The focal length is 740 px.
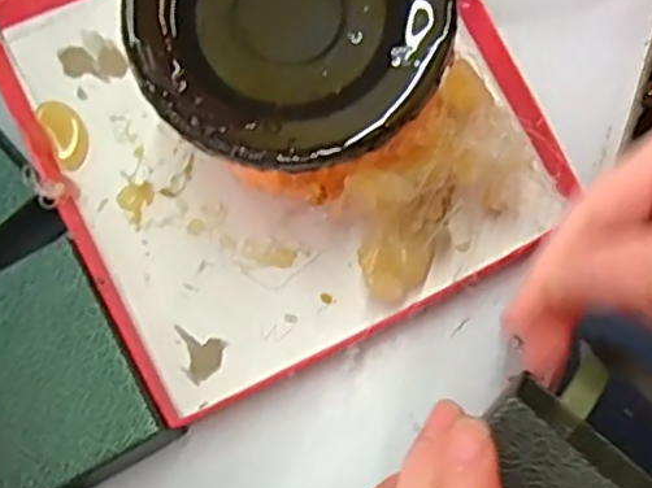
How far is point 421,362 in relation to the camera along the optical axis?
0.315 m

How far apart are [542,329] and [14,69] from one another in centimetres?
25.5

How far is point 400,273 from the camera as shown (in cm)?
30.2

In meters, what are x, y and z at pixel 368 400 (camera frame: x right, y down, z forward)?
(0.018, 0.068, 0.313)

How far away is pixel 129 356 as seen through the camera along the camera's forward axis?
295mm

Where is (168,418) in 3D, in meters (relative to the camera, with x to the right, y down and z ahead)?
(-0.063, 0.070, 0.294)

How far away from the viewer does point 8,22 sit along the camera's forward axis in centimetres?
34.4

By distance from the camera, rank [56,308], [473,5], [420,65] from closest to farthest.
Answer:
[420,65], [56,308], [473,5]

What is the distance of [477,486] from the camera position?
18.6cm

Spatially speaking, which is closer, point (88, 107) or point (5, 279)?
point (5, 279)

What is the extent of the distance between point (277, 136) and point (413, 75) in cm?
5.1

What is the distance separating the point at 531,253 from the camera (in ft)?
0.994

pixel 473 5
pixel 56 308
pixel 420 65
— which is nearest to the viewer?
pixel 420 65

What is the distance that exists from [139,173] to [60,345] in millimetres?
85

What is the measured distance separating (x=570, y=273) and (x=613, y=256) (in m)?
0.014

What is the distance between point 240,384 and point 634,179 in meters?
0.173

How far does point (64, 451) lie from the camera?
0.284m

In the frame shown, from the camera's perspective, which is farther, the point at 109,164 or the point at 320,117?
the point at 109,164

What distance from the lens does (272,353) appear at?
1.029ft

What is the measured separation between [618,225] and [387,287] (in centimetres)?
9.7

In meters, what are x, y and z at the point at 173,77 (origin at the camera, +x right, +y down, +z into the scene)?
(-0.053, -0.057, 0.266)

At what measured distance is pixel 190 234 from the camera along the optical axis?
0.330 metres

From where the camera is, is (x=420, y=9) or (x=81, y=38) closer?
(x=420, y=9)
